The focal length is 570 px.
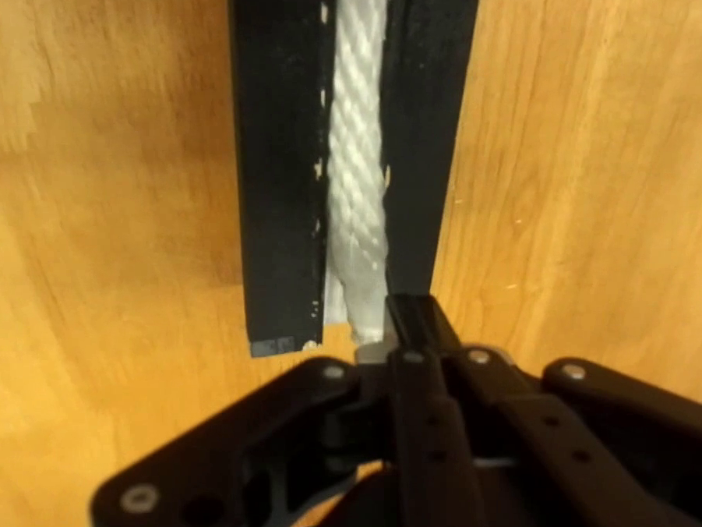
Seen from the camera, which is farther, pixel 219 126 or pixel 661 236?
pixel 661 236

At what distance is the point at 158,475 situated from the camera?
0.287ft

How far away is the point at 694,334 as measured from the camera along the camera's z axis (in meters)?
0.369

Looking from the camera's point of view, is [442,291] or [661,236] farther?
[661,236]

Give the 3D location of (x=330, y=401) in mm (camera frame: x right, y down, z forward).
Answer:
(-4, 27, 112)

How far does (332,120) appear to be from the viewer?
161 mm

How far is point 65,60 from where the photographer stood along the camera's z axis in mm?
189

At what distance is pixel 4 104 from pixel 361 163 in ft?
0.418

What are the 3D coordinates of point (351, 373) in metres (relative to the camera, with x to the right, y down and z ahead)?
(0.000, 0.023, 0.120)

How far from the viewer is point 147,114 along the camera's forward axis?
0.205 metres

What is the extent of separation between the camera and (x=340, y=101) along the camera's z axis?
0.158 meters

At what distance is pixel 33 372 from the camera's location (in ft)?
0.826

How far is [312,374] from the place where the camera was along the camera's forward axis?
118 millimetres

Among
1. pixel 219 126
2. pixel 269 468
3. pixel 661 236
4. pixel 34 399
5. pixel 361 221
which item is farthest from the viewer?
pixel 661 236

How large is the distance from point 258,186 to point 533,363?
0.234 meters

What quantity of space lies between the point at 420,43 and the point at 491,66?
85 millimetres

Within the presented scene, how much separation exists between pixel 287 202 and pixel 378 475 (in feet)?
0.326

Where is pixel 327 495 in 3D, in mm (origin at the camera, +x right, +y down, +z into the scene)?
(-5, 48, 117)

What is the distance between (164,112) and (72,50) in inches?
1.40

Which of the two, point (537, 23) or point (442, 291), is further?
point (442, 291)

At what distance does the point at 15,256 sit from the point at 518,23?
0.218 meters

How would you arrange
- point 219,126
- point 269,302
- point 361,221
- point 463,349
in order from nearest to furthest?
point 463,349 → point 361,221 → point 269,302 → point 219,126

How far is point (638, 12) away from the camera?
0.786ft
